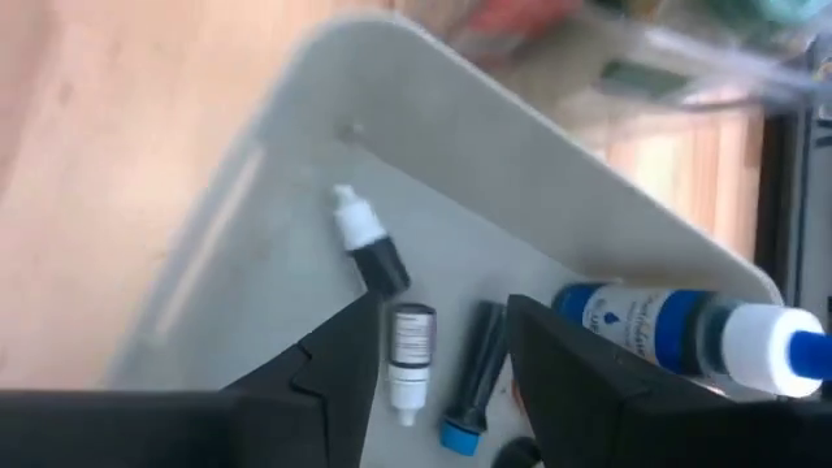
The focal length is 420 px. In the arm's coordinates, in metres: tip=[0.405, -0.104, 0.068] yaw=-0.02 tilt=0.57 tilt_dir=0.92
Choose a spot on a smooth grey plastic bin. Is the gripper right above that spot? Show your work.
Smooth grey plastic bin: at (429, 143)
Going straight down, the gripper lands at: (373, 295)
Gap right in the picture: about 0.009 m
Gap up in the picture: about 0.056 m
Picture right, in the arm's axes = (cos(yaw), sin(yaw)) = (cos(-0.02), sin(-0.02)) = (1.000, -0.020)
Picture up, in the arm's axes = (-sin(yaw), cos(yaw)) = (0.020, 1.000)
Move = gap right * picture right + gap up * picture up = 0.009 * (1.000, -0.020) + 0.056 * (0.020, 1.000) = (0.010, 0.056) m
Target = tip + move = (0.405, -0.104) + (0.010, 0.056) = (0.415, -0.048) m
Distance to move = sqrt(0.010^2 + 0.056^2) = 0.057 m
Lined up (within 0.02 m)? 0.057 >= 0.02, so no
